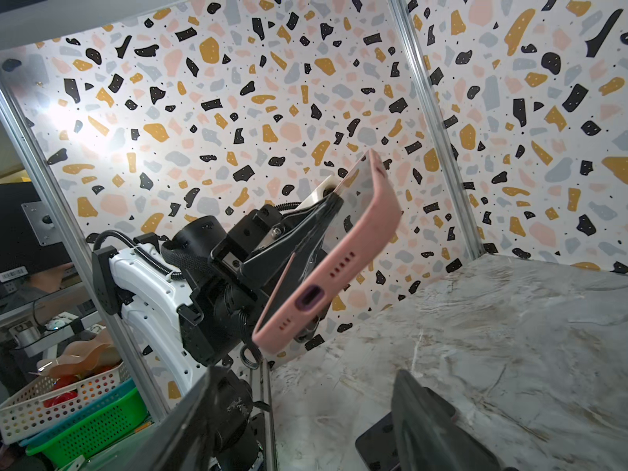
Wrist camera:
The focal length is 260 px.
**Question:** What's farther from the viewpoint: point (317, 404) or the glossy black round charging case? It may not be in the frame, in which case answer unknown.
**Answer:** unknown

**Question:** hey which is further back, the pink phone case or point (570, 69)
It may not be in the frame, in which case answer unknown.
**Answer:** Point (570, 69)

